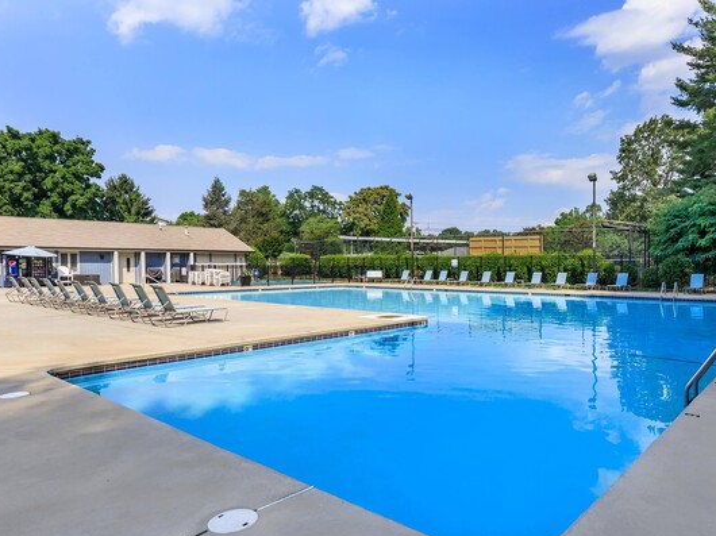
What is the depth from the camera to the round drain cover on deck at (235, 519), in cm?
241.8
